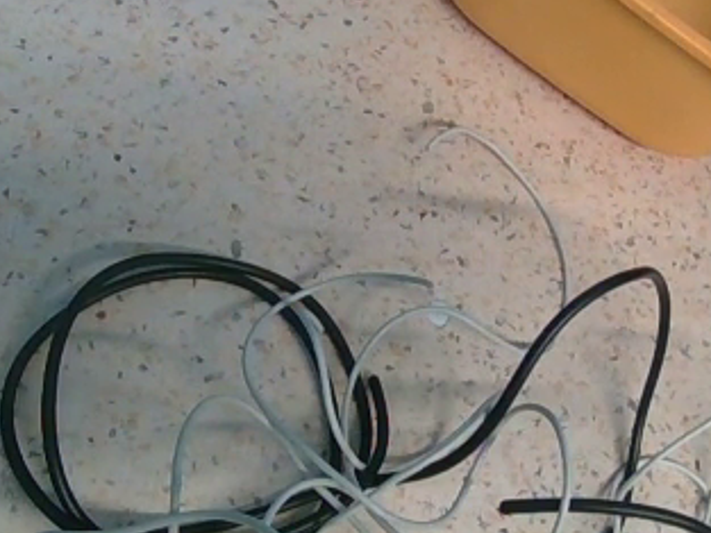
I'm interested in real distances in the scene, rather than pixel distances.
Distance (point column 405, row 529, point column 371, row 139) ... 11.8 cm
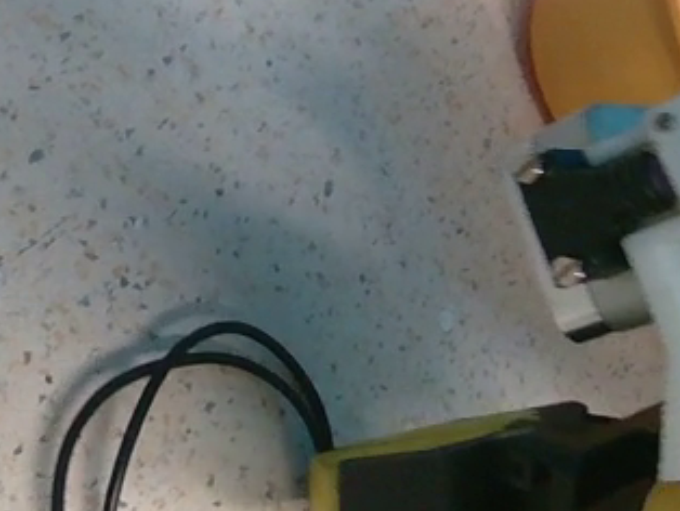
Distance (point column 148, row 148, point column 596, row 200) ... 11.2 cm
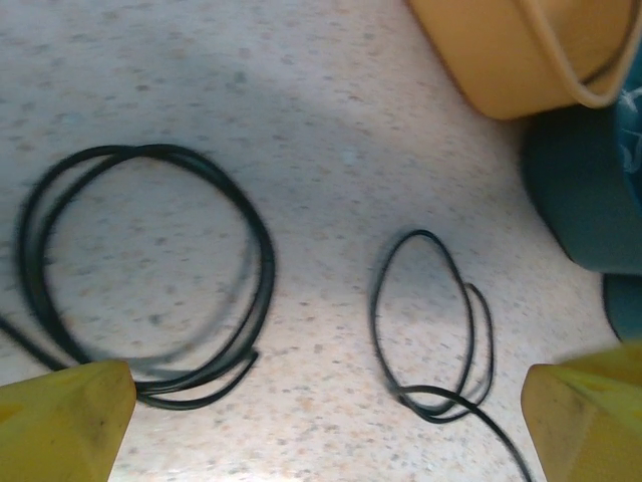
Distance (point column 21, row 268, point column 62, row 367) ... 3.3 cm
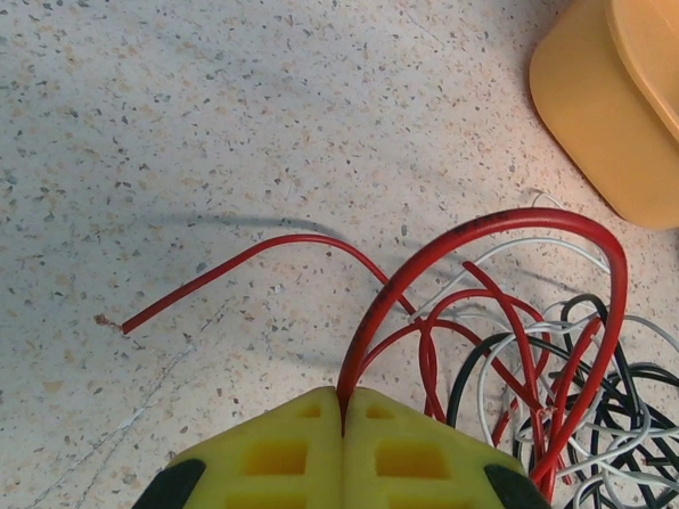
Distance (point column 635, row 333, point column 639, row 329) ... 0.6 cm
